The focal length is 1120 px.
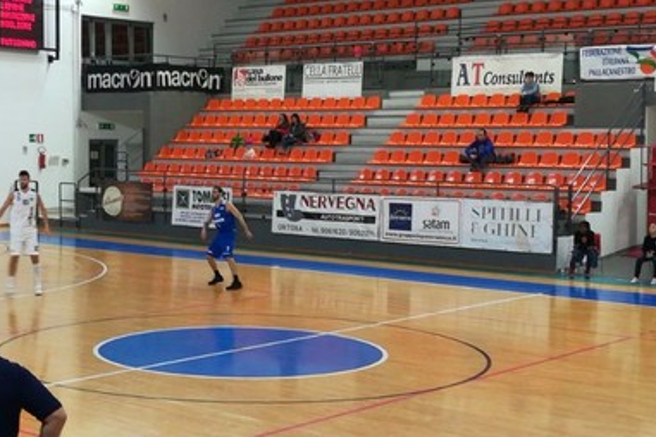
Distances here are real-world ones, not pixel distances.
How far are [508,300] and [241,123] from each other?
13.6m

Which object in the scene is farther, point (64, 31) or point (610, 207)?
point (64, 31)

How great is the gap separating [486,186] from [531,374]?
36.9 feet

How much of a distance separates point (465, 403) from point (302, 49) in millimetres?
22795

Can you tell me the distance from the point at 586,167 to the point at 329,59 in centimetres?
1021

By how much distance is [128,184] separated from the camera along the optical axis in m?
27.4

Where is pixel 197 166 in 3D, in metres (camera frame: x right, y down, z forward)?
(-3.33, -1.34, 28.36)

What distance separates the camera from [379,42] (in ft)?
102

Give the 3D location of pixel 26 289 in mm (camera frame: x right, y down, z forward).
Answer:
(-4702, 1115, 17151)

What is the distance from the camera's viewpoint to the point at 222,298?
55.5ft

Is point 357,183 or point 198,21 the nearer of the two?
point 357,183

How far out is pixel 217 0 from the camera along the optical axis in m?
35.6

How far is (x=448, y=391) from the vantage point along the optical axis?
10.9 meters

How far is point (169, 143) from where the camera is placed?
98.8 feet

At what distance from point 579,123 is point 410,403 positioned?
15337mm

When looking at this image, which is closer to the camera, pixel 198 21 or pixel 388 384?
pixel 388 384

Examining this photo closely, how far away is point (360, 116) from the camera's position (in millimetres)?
28106

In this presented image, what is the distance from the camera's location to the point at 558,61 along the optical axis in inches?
994

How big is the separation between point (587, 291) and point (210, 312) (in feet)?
21.3

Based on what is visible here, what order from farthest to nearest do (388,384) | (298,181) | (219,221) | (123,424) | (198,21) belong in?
(198,21) → (298,181) → (219,221) → (388,384) → (123,424)

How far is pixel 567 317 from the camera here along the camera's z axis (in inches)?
621

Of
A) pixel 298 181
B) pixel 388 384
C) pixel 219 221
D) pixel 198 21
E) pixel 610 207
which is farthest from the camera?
pixel 198 21

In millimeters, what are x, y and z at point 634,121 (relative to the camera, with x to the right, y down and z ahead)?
(6228, -1981, 23764)
